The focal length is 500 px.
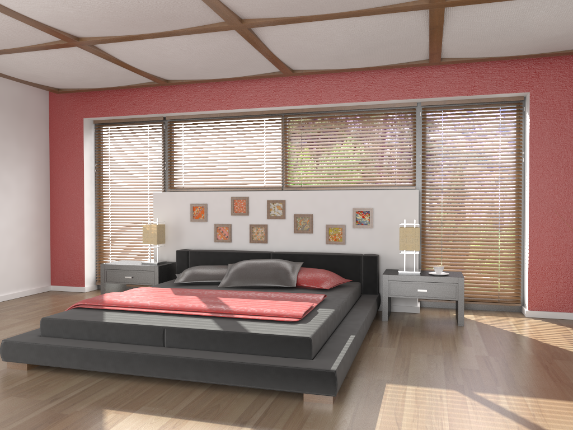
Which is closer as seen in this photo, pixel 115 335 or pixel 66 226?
pixel 115 335

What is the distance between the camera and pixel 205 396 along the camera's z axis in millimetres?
2724

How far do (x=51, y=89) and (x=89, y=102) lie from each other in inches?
17.6

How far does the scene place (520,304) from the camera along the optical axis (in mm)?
4822

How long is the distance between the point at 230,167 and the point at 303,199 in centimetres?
103

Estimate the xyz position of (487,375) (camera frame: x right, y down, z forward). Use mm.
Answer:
(1233, 988, 3049)

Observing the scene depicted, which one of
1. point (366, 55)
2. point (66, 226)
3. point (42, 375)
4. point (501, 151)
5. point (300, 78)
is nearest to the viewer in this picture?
point (42, 375)

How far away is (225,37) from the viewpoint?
391 centimetres

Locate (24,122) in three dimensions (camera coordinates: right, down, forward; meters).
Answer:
(-3.03, -1.07, 5.74)

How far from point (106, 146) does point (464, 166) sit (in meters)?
4.16

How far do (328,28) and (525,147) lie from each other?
2.42m

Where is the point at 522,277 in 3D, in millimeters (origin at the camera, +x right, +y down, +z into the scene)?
(2314, 611, 4856)

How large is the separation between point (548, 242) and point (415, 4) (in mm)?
2640

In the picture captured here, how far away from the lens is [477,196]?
4944 millimetres

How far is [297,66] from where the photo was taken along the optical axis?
15.6 ft

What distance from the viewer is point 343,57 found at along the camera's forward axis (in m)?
4.28

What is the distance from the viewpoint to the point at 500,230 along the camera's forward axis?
487 centimetres

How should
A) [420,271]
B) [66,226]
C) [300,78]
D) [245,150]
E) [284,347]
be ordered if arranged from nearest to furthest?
1. [284,347]
2. [420,271]
3. [300,78]
4. [245,150]
5. [66,226]

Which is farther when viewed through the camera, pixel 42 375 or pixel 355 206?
pixel 355 206

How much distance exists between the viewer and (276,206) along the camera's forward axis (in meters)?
5.22

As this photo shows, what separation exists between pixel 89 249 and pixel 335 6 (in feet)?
14.2

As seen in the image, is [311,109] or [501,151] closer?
[501,151]

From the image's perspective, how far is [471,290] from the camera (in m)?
5.02
